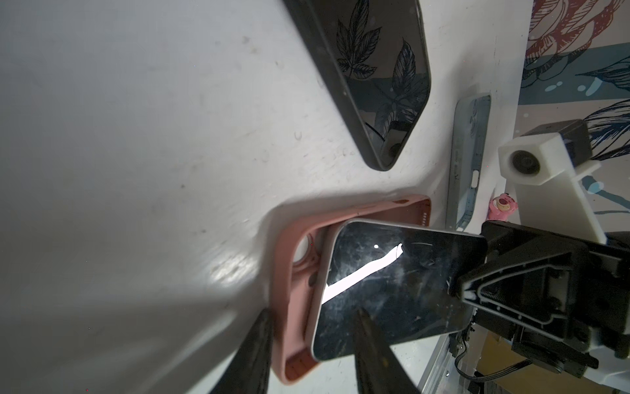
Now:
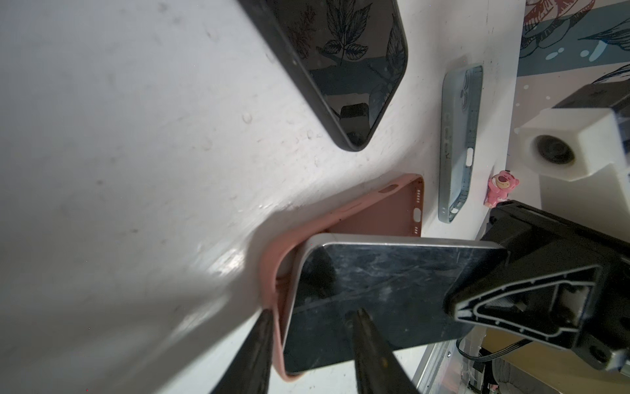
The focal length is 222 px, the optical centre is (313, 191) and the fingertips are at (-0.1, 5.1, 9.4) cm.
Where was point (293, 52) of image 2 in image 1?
[345, 85]
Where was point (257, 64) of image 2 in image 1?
[310, 89]
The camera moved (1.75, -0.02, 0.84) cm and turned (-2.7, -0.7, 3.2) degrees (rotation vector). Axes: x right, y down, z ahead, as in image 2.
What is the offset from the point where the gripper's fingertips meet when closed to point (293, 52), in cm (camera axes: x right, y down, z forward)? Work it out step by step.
In image 1: (345, 85)
Lens distortion: small
Without the rotation = (345, 85) rotated by (2.7, 0.7, -3.2) degrees = (342, 70)
Parallax in x = 342 - 293 = 49 px
Pixels from centre = 342 - 313 = 29 px
Depth = (focal length * move right - pixels from centre * move ahead) / parallax = (222 * 1.75 - 29 * 0.84) / 49 = (388.5 - 24.36) / 49 = 364.14 / 49 = 7.4 cm
Right of the camera ≈ -0.7 cm
Down from the camera ≈ -4.4 cm
Offset = (right, down, depth) - fingertips = (-0.7, -4.4, 7.4) - (-0.1, 5.1, 9.4) = (-0.6, -9.5, -2.0) cm
Is that point where the fingertips would close? no
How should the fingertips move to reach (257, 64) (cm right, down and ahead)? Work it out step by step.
In image 1: (310, 89)
Lens distortion: small
Without the rotation = (310, 89) rotated by (2.7, 0.7, -3.2) degrees = (307, 76)
Parallax in x = 307 - 257 = 50 px
Pixels from centre = 307 - 313 = -6 px
Depth = (focal length * move right - pixels from centre * move ahead) / parallax = (222 * 1.75 - (-6) * 0.84) / 50 = (388.5 - (-5.04)) / 50 = 393.54 / 50 = 7.9 cm
Right of the camera ≈ -2.0 cm
Down from the camera ≈ -4.2 cm
Offset = (right, down, depth) - fingertips = (-2.0, -4.2, 7.9) - (-0.1, 5.1, 9.4) = (-1.9, -9.3, -1.5) cm
Is that point where the fingertips would close? no
